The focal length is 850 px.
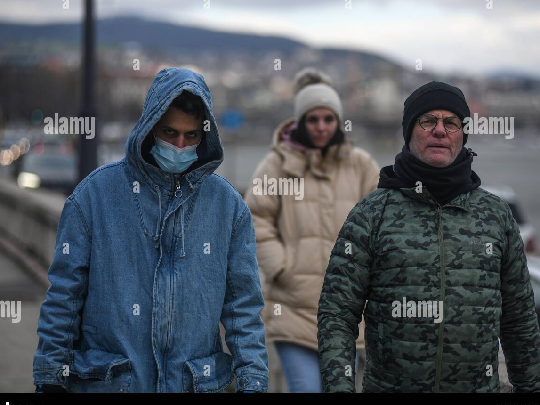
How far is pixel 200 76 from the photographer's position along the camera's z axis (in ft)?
9.40

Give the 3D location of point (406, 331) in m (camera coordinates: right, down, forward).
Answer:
(0.42, 0.39, 2.60)

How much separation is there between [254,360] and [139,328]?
0.40 metres

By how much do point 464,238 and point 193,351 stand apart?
36.2 inches

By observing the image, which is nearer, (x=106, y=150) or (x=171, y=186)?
(x=171, y=186)

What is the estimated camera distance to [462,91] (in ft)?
9.37

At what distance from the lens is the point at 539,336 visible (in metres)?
2.81

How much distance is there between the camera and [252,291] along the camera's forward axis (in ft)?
9.25

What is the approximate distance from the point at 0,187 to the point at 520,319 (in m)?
11.7

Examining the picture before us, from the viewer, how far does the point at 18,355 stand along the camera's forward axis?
6.61 metres

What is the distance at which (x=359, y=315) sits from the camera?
277 cm

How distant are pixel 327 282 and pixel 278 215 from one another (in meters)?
1.76

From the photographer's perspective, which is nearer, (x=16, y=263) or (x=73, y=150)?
(x=16, y=263)

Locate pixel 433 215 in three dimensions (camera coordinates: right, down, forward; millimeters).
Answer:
(515, 41, 2682)

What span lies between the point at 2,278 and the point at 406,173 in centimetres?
786

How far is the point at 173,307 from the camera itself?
8.71 ft

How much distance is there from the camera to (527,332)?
2.76 meters

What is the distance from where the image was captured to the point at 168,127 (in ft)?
9.19

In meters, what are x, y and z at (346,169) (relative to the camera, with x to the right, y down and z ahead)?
(0.40, -0.17, 4.46)

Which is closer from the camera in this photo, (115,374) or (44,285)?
(115,374)

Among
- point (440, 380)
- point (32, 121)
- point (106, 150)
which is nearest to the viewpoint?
point (440, 380)

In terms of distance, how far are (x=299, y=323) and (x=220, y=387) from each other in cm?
149

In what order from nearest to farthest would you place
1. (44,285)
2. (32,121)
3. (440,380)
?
1. (440,380)
2. (44,285)
3. (32,121)
